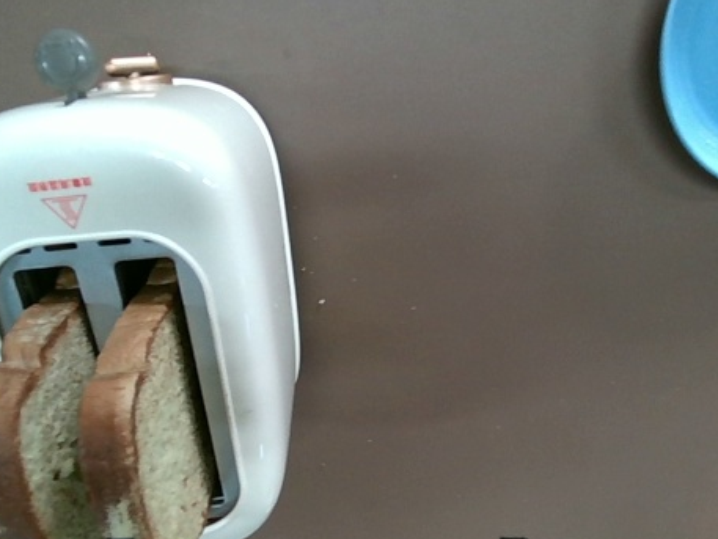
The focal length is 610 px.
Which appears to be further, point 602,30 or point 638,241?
point 638,241

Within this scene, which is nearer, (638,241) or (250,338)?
(250,338)

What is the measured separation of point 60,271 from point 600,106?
1.096ft

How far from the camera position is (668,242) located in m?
0.434

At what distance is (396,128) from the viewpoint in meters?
0.396

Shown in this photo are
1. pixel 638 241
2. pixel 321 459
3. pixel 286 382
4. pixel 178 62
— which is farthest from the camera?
pixel 321 459

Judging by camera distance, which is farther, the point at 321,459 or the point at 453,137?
the point at 321,459

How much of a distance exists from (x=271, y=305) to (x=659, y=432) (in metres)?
0.370

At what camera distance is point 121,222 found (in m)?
0.240

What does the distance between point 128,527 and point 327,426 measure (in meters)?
0.267

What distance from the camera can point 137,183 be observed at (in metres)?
0.235

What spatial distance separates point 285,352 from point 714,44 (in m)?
0.324

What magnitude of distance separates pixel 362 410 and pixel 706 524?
33.6cm

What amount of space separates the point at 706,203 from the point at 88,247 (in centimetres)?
39.6

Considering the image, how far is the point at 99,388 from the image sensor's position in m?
0.209

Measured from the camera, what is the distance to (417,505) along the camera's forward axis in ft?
1.629

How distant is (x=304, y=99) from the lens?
1.271 ft

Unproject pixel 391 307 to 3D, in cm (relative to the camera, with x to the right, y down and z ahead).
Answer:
(2.4, 2.8, 43.7)

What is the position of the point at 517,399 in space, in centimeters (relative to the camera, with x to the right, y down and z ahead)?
(12.4, 10.2, 46.9)

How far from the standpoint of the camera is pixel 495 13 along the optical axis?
1.242 feet

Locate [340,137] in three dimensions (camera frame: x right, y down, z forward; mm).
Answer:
(-12, -83, 396)

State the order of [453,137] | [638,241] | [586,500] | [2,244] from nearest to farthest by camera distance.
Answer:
[2,244] < [453,137] < [638,241] < [586,500]

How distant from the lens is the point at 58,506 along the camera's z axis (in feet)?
0.733
